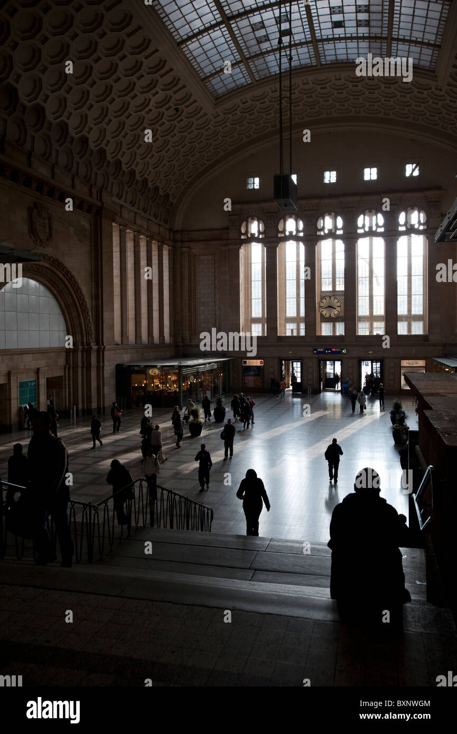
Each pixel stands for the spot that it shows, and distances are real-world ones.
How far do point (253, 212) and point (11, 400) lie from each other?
21.3m

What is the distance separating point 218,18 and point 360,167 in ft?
43.0

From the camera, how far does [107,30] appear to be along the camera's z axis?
64.9ft

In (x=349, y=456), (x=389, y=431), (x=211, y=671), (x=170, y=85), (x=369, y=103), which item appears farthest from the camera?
(x=369, y=103)

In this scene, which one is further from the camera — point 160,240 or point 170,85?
point 160,240

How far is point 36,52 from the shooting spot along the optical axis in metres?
18.3

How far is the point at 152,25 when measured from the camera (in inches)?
830

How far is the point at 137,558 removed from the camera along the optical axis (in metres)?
6.39

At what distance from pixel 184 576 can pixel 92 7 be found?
21020mm

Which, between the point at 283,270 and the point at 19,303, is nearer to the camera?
the point at 19,303

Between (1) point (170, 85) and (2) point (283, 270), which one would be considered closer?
(1) point (170, 85)

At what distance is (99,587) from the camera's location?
4285mm

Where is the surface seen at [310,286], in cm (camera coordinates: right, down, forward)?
(547, -538, 3369)

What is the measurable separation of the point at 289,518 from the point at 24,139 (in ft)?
59.1

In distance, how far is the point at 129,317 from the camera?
98.4ft

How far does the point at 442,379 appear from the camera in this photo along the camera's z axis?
7934mm

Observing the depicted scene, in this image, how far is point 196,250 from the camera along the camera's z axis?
35438mm

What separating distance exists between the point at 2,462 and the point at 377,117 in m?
30.0

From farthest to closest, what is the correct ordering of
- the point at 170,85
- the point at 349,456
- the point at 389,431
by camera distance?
the point at 170,85
the point at 389,431
the point at 349,456

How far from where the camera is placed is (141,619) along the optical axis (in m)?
3.73

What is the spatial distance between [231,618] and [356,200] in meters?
32.7

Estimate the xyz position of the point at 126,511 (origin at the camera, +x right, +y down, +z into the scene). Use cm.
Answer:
(-205, 290, 1009)

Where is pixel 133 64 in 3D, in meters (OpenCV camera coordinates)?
(-4.25, -13.53, 22.53)
